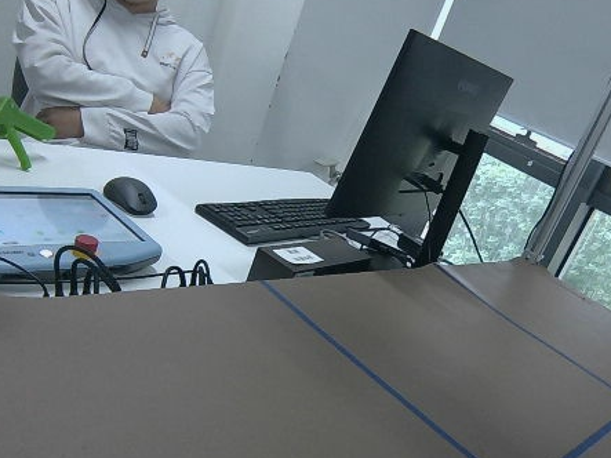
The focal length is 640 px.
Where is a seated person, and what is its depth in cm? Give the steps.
Location: (111, 60)
Edge pixels: (25, 77), (190, 33)
Span in pixels = √((190 − 25)² + (77 − 33)²) = 171 px
True span ≈ 45.1 cm
Depth = focal length × true span ÷ span in pixels = 640 × 45.1 ÷ 171 = 168.8 cm
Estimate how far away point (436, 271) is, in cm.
111.2
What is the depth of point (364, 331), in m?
0.790
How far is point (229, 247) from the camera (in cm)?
112.4
